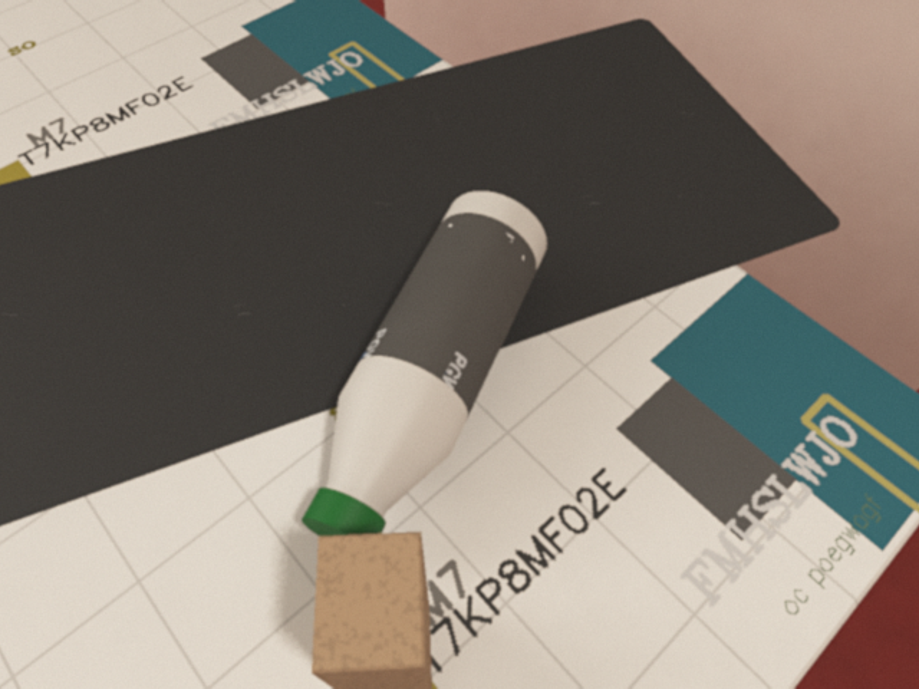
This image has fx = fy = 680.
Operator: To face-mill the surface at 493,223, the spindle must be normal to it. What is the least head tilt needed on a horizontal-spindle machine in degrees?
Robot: 82 degrees
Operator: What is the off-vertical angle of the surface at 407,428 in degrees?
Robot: 56 degrees
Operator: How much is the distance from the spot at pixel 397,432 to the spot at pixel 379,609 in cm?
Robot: 9cm
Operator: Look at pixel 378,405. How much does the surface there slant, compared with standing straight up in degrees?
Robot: 67 degrees
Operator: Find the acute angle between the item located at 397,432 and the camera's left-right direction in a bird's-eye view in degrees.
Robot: 67 degrees
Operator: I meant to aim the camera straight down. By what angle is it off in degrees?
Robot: 32 degrees
